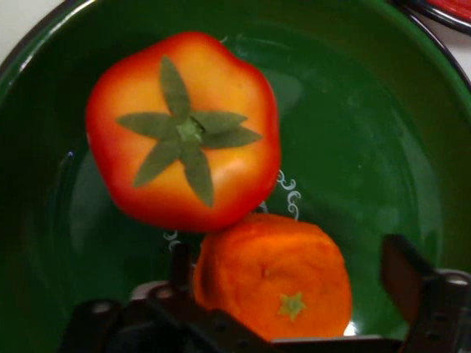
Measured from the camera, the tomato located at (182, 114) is 16.7 centimeters away.
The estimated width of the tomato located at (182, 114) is 6.6 centimeters.
